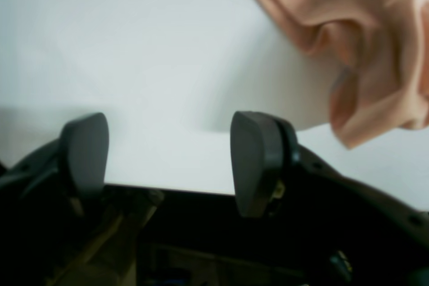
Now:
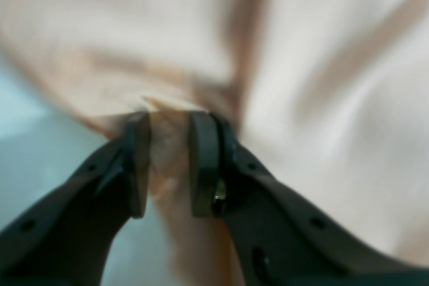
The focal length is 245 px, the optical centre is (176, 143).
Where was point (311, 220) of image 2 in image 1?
on the gripper
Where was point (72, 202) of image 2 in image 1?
on the gripper
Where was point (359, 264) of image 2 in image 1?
on the gripper
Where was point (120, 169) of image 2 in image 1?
on the gripper
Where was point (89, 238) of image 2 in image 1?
on the gripper
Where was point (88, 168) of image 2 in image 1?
on the gripper
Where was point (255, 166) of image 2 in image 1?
on the gripper
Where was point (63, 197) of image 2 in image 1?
on the gripper
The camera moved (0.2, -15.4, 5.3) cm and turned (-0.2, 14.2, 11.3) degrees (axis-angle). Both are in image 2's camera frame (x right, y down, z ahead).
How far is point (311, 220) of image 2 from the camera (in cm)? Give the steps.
In image 1: it moves with the camera, so can't triangulate
Estimated depth ≈ 6.2 cm
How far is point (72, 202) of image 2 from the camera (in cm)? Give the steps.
In image 1: it moves with the camera, so can't triangulate
Estimated depth ≈ 6.9 cm
